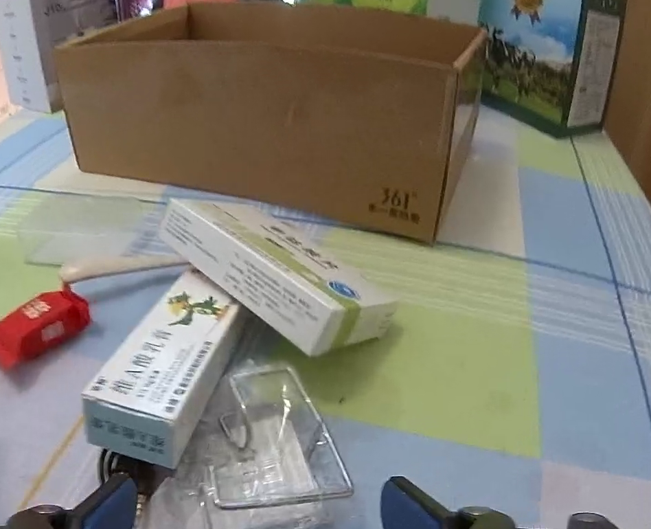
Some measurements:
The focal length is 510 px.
<question>How far from the camera would you say the surface at (218, 367) is (m)? Digits only.</question>
<answer>0.218</answer>
<question>Does the surface at (303, 14) lie farther from the camera than the surface at (218, 494)?</question>
<answer>yep</answer>
<question>What distance is the surface at (419, 510) from the camera at (m)? Digits only.</question>
<answer>0.101</answer>
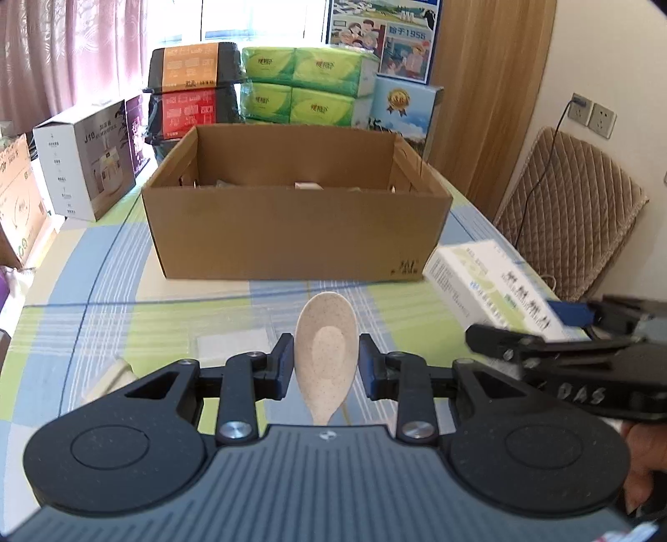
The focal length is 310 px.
<question>How far from the camera would you say the open cardboard box at (296, 217) is (m)? Digits only.</question>
<answer>0.308</answer>
<question>Does the white plug adapter at (111, 373) lie farther from the camera than the surface at (345, 165)?</question>
<answer>nope</answer>
<question>What distance is the beige speckled spoon at (325, 350) from the camera at (m)? Digits only.</question>
<answer>0.149</answer>
